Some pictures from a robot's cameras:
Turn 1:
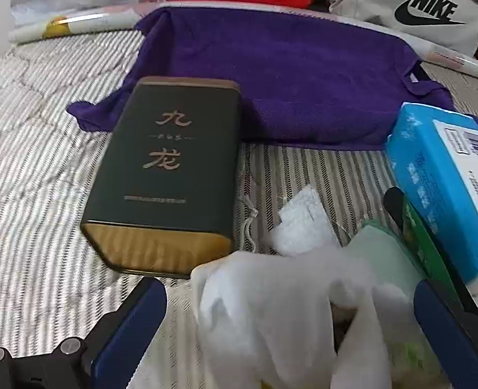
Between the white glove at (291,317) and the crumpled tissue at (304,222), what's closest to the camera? white glove
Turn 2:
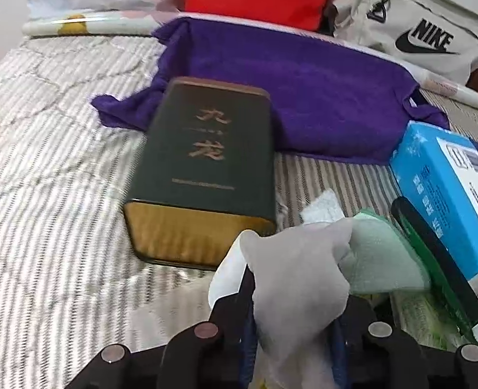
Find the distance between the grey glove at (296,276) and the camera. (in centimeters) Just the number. 8.8
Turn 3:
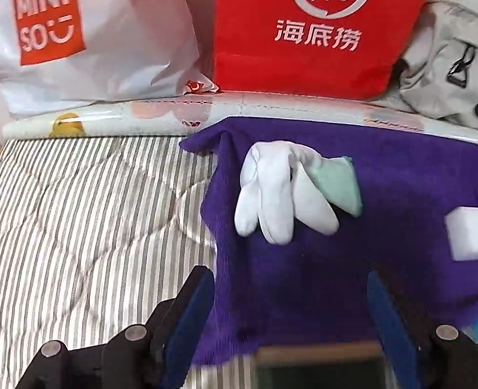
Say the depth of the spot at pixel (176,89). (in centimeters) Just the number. 31.7
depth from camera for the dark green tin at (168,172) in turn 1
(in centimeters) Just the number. 15.4
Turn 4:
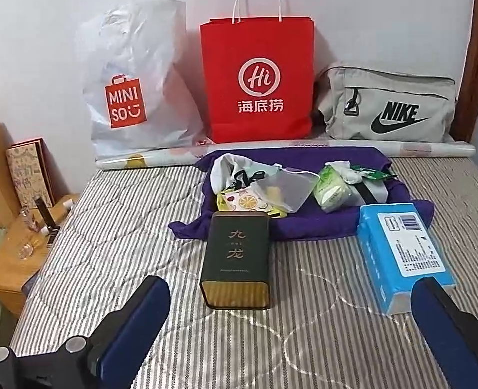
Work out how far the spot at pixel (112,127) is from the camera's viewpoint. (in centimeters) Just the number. 59.8
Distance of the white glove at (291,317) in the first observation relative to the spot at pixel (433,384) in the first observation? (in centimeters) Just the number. 9.2
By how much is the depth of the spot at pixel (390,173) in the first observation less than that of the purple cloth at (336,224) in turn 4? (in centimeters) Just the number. 18.5
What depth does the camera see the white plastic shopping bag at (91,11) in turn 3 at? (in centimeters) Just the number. 20.6
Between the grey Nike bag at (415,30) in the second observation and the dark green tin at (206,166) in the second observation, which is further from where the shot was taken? grey Nike bag
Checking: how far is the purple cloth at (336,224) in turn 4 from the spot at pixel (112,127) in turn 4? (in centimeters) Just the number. 47.8
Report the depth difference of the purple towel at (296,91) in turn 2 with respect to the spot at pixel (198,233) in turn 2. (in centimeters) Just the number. 17.9
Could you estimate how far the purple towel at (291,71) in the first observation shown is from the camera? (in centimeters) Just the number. 32.1
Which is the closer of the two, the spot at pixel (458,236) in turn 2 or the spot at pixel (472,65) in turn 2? spot at pixel (458,236) in turn 2
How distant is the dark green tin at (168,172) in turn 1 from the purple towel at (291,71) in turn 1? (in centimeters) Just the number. 22.8
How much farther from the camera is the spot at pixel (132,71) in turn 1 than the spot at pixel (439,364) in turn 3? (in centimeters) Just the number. 19.1
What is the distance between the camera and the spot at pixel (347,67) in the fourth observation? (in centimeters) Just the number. 59.9
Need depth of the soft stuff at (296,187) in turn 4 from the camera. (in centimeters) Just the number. 50.6
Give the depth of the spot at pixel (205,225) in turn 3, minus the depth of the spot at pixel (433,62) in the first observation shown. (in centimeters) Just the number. -13.1
